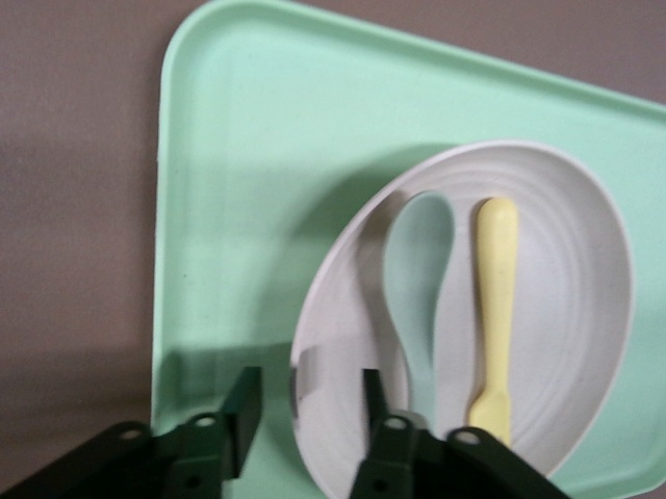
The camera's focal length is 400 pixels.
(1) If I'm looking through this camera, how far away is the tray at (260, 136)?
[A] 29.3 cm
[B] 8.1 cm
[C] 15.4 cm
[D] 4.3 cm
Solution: [C] 15.4 cm
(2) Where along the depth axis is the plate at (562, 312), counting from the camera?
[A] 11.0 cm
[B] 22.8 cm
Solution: [B] 22.8 cm
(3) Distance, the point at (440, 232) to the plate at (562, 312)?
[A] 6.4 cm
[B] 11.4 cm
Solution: [B] 11.4 cm
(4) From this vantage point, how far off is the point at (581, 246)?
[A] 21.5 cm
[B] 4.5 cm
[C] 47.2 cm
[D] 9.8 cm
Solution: [A] 21.5 cm
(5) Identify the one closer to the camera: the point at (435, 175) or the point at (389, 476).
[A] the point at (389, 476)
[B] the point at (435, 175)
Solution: [A] the point at (389, 476)
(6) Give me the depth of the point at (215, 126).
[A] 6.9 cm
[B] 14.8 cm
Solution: [B] 14.8 cm
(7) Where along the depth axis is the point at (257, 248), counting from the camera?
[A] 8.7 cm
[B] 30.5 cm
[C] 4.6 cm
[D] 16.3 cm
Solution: [D] 16.3 cm
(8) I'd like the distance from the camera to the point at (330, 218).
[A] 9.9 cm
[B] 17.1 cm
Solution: [B] 17.1 cm
